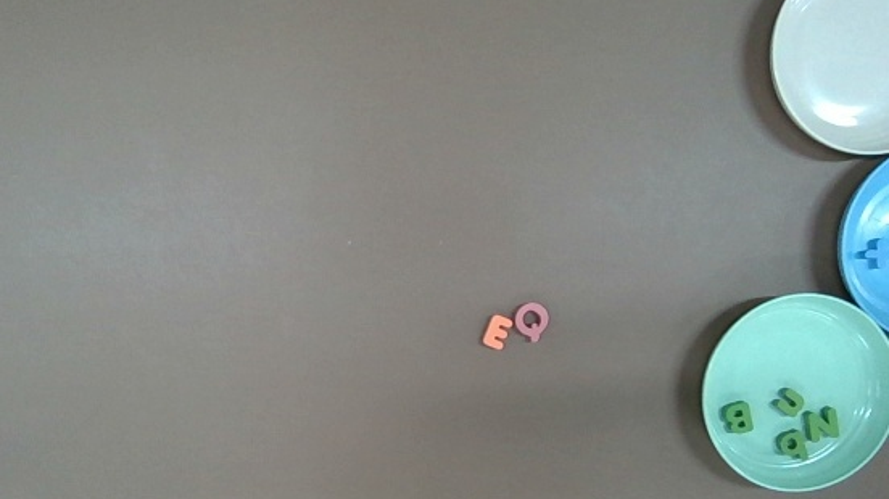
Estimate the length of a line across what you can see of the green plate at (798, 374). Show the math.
Physical size ≈ 19.8 cm
Opposite edges: (795, 295), (795, 490)
Size in pixels = 490 - 295 = 195 px
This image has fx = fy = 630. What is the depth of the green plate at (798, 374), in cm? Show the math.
Distance from the camera = focal length · physical size / size in pixels = 630 · 19.8 / 195 = 64.0 cm
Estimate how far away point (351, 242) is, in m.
0.61
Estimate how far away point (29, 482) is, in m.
0.63
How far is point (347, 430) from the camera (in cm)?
63.0
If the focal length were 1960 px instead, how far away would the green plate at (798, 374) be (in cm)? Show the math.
Distance from the camera = focal length · physical size / size in pixels = 1960 · 19.8 / 195 = 199.0 cm
